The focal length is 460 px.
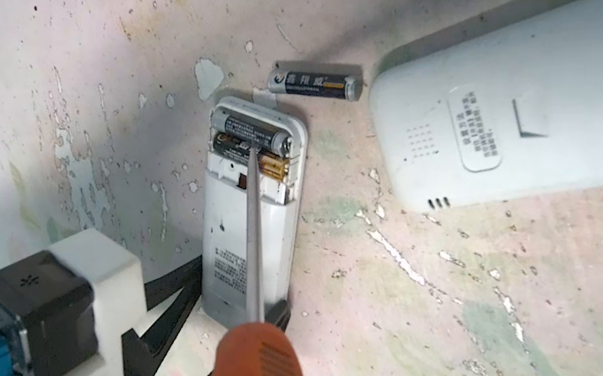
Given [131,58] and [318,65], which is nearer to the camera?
[318,65]

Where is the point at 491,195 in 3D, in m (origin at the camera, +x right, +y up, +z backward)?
(0.067, -0.003, -0.175)

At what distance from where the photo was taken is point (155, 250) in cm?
30.6

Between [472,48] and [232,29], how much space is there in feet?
0.364

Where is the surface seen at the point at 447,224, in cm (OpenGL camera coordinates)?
(6.0, -1.5, -20.2)

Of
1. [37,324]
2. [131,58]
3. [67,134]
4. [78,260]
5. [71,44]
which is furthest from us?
[67,134]

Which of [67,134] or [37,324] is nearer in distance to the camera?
[37,324]

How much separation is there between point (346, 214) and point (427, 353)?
7.3 centimetres

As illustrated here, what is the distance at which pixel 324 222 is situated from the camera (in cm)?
23.1

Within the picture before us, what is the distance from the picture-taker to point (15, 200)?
386 millimetres

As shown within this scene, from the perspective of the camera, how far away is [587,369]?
193mm

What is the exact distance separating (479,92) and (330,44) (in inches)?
2.61

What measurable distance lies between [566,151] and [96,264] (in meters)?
0.159

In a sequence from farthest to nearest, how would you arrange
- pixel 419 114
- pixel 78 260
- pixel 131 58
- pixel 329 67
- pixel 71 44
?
1. pixel 71 44
2. pixel 131 58
3. pixel 329 67
4. pixel 419 114
5. pixel 78 260

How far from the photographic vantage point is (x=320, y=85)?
0.660 ft

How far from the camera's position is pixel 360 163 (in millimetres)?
212

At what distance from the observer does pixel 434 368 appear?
0.226m

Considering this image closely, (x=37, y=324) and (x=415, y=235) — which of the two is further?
(x=415, y=235)

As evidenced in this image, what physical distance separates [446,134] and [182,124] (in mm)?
147

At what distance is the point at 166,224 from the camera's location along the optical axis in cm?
29.2

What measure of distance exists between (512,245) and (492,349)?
4.8cm

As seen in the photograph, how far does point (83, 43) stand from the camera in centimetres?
27.8

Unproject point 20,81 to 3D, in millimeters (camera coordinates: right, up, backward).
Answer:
(-212, 75, -325)
